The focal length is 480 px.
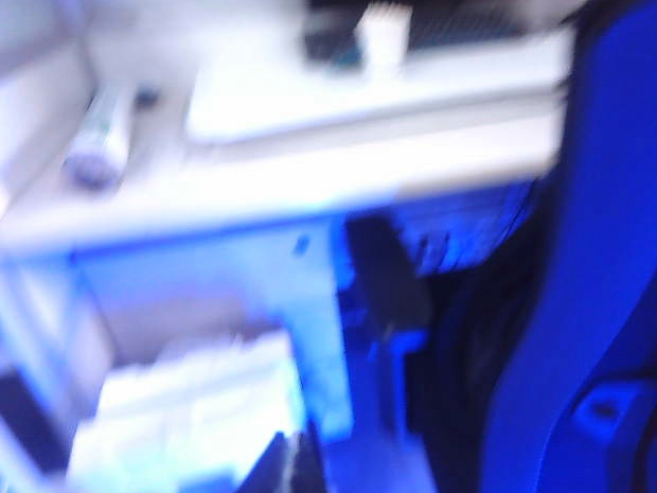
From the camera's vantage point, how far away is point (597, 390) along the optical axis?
397mm

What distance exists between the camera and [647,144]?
0.602ft

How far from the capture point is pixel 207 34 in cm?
107.6

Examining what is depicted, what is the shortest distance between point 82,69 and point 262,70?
0.37 m

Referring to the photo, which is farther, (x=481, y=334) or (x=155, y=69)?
(x=155, y=69)

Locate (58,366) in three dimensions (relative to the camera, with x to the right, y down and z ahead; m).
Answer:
(-0.386, 0.172, 0.701)

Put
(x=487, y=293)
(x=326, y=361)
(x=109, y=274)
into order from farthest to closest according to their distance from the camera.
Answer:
1. (x=326, y=361)
2. (x=109, y=274)
3. (x=487, y=293)

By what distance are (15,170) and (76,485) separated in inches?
16.09

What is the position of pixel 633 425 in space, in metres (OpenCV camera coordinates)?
(0.269, 0.158, 0.419)

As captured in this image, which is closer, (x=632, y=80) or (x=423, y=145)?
(x=632, y=80)

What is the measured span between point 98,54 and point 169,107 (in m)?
0.26

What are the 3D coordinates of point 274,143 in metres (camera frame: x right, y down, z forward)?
(-0.083, -0.159, 0.748)

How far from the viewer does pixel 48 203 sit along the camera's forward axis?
2.080 ft

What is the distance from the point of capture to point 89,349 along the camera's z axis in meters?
0.80

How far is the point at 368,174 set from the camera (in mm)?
634

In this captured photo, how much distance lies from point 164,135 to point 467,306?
0.59m

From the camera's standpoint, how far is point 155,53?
1.08 metres

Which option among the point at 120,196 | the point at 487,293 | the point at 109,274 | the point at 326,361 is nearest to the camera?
the point at 487,293

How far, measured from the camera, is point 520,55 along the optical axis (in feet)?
2.84

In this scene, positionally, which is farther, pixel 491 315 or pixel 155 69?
pixel 155 69

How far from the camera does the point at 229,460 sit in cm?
62.8

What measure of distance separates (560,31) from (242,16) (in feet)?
2.26

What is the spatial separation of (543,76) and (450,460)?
57.9cm
